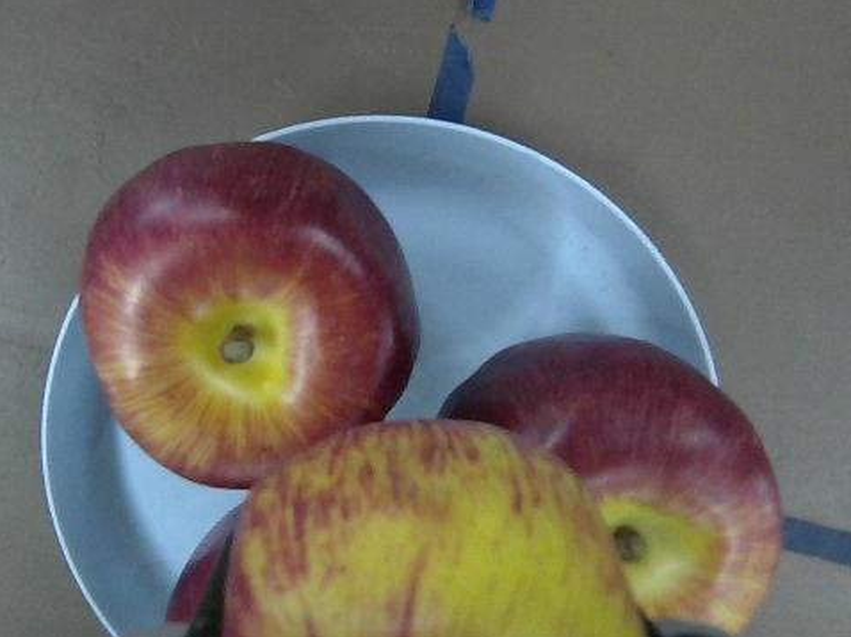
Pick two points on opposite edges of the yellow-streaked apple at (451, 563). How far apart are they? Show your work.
Real span ≈ 5.6 cm
Opposite edges: (230, 563), (620, 563)
Span in pixels = 620 − 230 = 390 px
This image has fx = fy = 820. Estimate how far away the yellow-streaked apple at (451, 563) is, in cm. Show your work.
Distance from the camera = focal length × real span / span in pixels = 820 × 5.6 / 390 = 11.8 cm
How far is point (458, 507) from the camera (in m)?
0.114
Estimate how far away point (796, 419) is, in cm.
23.6
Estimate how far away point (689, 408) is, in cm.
17.1
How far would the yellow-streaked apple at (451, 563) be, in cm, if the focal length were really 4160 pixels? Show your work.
Distance from the camera = focal length × real span / span in pixels = 4160 × 5.6 / 390 = 59.7 cm
